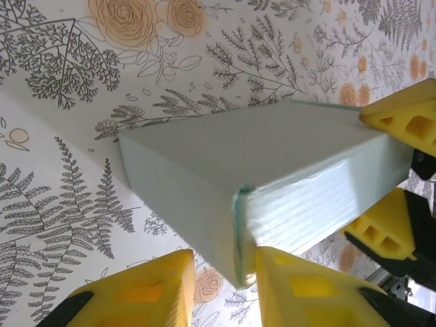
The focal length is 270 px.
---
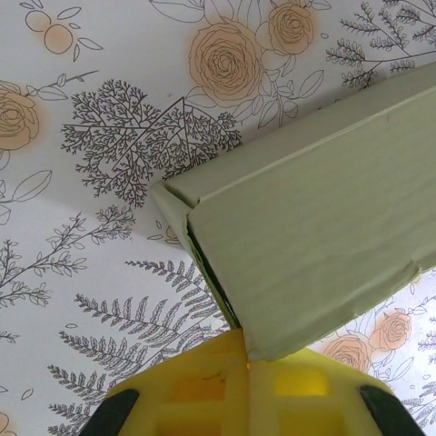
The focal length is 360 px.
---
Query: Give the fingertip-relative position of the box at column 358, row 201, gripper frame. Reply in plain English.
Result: Move the gripper 30 mm right, 34 mm up and 19 mm forward.
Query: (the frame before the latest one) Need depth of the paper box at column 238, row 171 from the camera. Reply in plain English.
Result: Looks like 100 mm.
